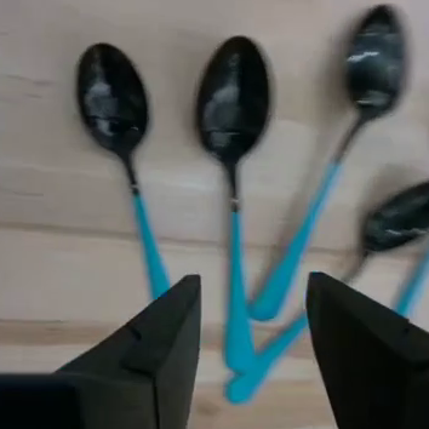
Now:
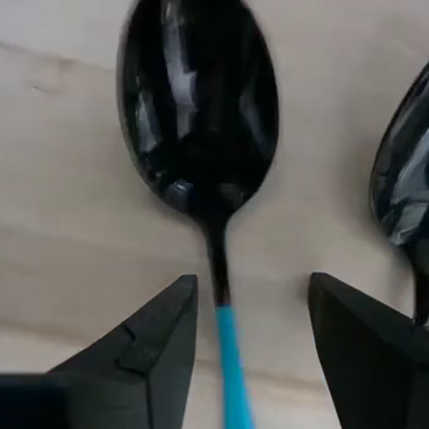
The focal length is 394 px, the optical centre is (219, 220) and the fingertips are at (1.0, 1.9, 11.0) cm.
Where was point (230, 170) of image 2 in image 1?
[129, 125]
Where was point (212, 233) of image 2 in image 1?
[125, 161]
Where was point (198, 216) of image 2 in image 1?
[116, 149]
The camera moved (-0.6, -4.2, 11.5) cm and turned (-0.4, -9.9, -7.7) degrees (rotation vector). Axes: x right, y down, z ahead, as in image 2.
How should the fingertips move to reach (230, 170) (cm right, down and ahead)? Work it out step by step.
In image 1: (129, 125)
Lens distortion: small
Without the rotation = (129, 125) rotated by (0.4, 9.9, 7.7) degrees = (212, 118)
Disparity in y = 118 - 170 = -52 px
Pixels from centre = 118 - 220 = -102 px
Depth = (focal length × move down - pixels from centre × move ahead) / disparity = (394 × (-4.2) - (-102) × 11.5) / (-52) = (-1654.8 - (-1173)) / (-52) = -481.8 / (-52) = 9.3 cm
Right of the camera = (x - centre x) × depth / focal length = (230 - 219) × 9.3 / 394 = 0.3 cm
Down from the camera = (y - centre y) × depth / focal length = (170 - 220) × 9.3 / 394 = -1.2 cm
From the fingertips = (right, down, depth) - fingertips = (0.3, -1.2, 9.3) - (1.0, 1.9, 11.0) = (-0.7, -3.1, -1.7) cm
Is that point where the fingertips would close? no
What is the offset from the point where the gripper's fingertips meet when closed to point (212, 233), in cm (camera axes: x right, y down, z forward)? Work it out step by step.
In image 1: (125, 161)
Lens distortion: small
Without the rotation = (125, 161) rotated by (0.4, 9.9, 7.7) degrees = (203, 152)
Disparity in y = 152 - 233 = -81 px
Pixels from centre = 152 - 220 = -68 px
Depth = (focal length × move down - pixels from centre × move ahead) / disparity = (394 × (-4.2) - (-68) × 11.5) / (-81) = (-1654.8 - (-782)) / (-81) = -872.8 / (-81) = 10.8 cm
Right of the camera = (x - centre x) × depth / focal length = (212 - 219) × 10.8 / 394 = -0.2 cm
Down from the camera = (y - centre y) × depth / focal length = (233 - 220) × 10.8 / 394 = 0.4 cm
From the fingertips = (right, down, depth) - fingertips = (-0.2, 0.4, 10.8) - (1.0, 1.9, 11.0) = (-1.2, -1.5, -0.2) cm
Is that point where the fingertips would close? maybe
